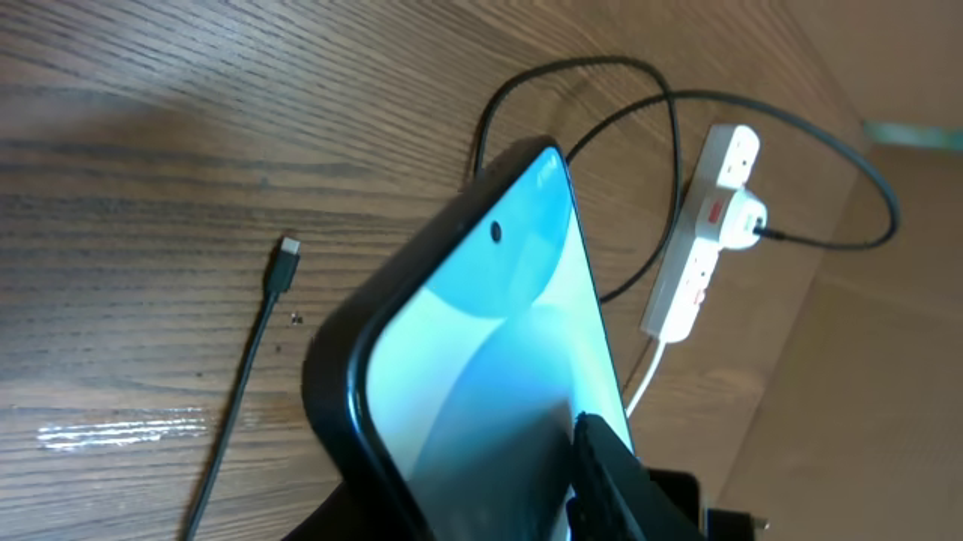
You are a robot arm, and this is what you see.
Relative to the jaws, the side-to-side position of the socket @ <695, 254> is 19 centimeters right.
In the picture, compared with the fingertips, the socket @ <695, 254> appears higher.
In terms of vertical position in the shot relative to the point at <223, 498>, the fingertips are further up.
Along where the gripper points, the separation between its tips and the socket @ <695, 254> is 34 centimeters.
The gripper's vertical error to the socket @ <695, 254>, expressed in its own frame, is 11 centimeters down.
